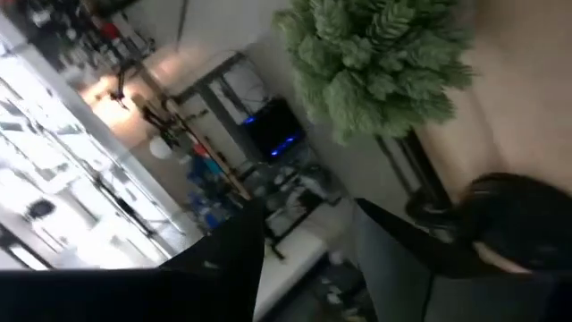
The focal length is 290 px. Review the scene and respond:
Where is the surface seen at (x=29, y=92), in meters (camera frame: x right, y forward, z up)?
(-2.836, 3.148, 0.781)

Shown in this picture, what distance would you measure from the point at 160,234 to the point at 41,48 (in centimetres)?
249.9

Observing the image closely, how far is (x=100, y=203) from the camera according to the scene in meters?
3.60

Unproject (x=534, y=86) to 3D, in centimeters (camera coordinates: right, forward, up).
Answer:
(19.7, 23.0, 6.2)

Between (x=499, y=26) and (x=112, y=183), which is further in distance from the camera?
(x=112, y=183)

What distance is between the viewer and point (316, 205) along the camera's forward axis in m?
3.80

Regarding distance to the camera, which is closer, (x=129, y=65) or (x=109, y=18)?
(x=109, y=18)

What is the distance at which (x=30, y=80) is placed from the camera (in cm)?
313.0

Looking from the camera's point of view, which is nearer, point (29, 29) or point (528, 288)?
point (528, 288)

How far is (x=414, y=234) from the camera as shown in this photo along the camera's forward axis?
0.08 metres

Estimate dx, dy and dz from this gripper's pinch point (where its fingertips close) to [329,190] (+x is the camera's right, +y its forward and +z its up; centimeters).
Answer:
(49.1, 341.4, -30.1)

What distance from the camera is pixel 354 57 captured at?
18.1 centimetres

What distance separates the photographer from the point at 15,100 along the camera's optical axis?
3.12 meters

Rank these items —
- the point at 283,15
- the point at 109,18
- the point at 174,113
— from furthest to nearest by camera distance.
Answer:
1. the point at 109,18
2. the point at 174,113
3. the point at 283,15

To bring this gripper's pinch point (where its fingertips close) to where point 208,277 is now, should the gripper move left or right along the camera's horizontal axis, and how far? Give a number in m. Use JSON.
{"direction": "left", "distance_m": 0.024}

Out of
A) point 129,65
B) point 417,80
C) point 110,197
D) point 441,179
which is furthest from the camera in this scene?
point 110,197

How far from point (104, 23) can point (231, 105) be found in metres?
1.72

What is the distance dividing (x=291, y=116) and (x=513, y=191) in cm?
273.0

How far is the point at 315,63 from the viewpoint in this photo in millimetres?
196

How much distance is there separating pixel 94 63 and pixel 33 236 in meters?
2.19

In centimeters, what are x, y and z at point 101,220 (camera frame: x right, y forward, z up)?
(-236.3, 363.6, -71.9)

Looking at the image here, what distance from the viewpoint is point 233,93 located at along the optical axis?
2918mm

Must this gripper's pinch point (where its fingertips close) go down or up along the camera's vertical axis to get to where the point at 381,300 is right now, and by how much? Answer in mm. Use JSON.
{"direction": "down", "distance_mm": 20}

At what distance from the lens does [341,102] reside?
20.1 centimetres

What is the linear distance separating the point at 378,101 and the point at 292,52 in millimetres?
70

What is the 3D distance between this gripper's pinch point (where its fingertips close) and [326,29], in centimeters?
12.1

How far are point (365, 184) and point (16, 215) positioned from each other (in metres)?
3.96
